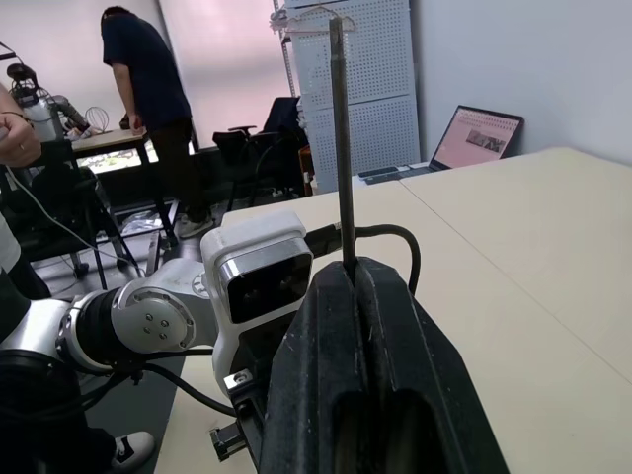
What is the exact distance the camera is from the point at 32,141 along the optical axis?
65.7 cm

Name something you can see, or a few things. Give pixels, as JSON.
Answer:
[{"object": "person", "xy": [149, 89]}]

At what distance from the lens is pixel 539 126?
34.30 inches

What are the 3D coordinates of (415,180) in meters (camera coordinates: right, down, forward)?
(0.212, -0.116, 0.794)

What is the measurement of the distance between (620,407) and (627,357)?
0.058m

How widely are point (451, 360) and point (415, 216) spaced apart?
599 millimetres

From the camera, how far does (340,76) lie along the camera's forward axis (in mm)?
83

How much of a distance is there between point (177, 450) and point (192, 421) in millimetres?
27

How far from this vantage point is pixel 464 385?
6.1 centimetres

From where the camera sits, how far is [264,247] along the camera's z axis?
0.548ft

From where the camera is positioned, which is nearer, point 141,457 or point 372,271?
point 372,271

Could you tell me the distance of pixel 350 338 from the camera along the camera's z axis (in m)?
0.066

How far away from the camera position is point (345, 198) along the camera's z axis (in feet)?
0.313

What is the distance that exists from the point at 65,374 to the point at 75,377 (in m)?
0.010

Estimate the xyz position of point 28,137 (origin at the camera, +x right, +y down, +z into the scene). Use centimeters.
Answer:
(-48.7, -16.9, 64.7)

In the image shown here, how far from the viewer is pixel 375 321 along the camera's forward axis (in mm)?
69

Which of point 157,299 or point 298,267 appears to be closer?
point 298,267

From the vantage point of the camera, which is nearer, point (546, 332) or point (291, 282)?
point (291, 282)
